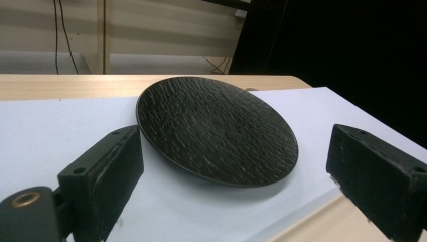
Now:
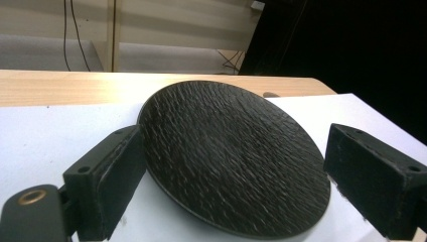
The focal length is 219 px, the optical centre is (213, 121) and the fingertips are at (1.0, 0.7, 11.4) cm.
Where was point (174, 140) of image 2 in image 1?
[167, 122]
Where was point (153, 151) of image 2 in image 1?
[151, 128]
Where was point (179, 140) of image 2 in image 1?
[172, 122]
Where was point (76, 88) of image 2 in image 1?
[74, 87]
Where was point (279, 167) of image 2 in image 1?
[256, 142]
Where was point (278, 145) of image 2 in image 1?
[256, 126]
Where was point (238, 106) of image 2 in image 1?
[221, 96]
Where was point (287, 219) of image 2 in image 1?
[260, 175]
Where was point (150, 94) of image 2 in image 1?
[145, 87]
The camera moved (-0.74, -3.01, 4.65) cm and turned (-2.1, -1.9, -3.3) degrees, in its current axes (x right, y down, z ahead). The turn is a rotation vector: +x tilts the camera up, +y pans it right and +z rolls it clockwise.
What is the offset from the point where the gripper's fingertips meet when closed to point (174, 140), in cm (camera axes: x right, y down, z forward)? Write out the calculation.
Match in image 1: (167, 122)
Lens distortion: small
With the camera's turn undone = (167, 122) rotated by (2.1, 1.9, 3.3) degrees = (175, 112)
Disparity in y = 112 - 140 = -28 px
Pixels from centre = 112 - 121 = -9 px
Depth = (focal length × move down - pixels from centre × move ahead) / disparity = (219 × (-3.01) - (-9) × 4.65) / (-28) = (-659.19 - (-41.85)) / (-28) = -617.34 / (-28) = 22.0 cm
Right of the camera = (x - centre x) × depth / focal length = (174 - 213) × 22.0 / 219 = -3.9 cm
Down from the camera = (y - centre y) × depth / focal length = (140 - 121) × 22.0 / 219 = 1.9 cm
Offset = (right, down, depth) - fingertips = (-3.9, 1.9, 22.0) - (1.0, 0.7, 11.4) = (-4.9, 1.2, 10.6) cm
Between the fingers? no
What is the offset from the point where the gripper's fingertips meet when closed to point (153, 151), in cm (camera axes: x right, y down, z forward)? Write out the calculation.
Match in image 1: (151, 128)
Lens distortion: small
With the camera's turn undone = (151, 128) rotated by (2.1, 1.9, 3.3) degrees = (159, 117)
Disparity in y = 117 - 151 = -34 px
Pixels from centre = 117 - 121 = -4 px
Depth = (focal length × move down - pixels from centre × move ahead) / disparity = (219 × (-3.01) - (-4) × 4.65) / (-34) = (-659.19 - (-18.6)) / (-34) = -640.59 / (-34) = 18.8 cm
Right of the camera = (x - centre x) × depth / focal length = (153 - 213) × 18.8 / 219 = -5.2 cm
Down from the camera = (y - centre y) × depth / focal length = (151 - 121) × 18.8 / 219 = 2.6 cm
Offset = (right, down, depth) - fingertips = (-5.2, 2.6, 18.8) - (1.0, 0.7, 11.4) = (-6.2, 1.9, 7.4) cm
Between the fingers? no
